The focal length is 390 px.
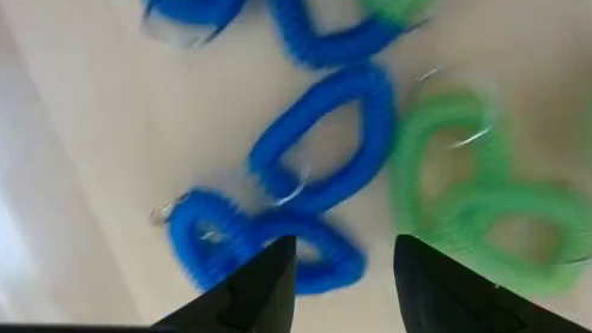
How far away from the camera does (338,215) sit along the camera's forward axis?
0.477 ft

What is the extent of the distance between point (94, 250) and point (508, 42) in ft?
0.625

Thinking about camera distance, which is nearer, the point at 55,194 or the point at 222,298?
the point at 222,298

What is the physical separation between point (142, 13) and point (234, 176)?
65mm

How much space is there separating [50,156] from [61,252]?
52 mm

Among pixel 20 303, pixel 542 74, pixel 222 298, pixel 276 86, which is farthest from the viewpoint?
pixel 20 303

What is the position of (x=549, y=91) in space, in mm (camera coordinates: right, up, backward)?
(75, 22, -114)

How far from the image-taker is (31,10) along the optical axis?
148mm

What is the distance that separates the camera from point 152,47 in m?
0.141

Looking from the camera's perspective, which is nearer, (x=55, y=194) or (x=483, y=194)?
(x=483, y=194)

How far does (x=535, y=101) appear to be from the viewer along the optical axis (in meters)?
0.116

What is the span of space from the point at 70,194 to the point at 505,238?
180 mm

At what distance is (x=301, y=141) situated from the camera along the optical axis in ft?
0.454

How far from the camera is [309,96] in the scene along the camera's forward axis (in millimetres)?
125

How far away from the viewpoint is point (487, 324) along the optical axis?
0.059 metres

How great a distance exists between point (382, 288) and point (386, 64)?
87mm

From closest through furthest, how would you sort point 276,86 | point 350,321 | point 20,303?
point 276,86 → point 350,321 → point 20,303

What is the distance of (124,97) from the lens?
0.494 feet

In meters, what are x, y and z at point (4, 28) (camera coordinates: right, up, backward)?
(-0.112, 0.053, -0.154)

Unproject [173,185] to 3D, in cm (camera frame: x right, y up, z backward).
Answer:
(-5.0, -0.8, -15.8)

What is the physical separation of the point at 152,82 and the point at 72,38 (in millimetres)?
35

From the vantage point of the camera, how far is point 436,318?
75 mm

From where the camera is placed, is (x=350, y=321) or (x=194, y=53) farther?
(x=350, y=321)
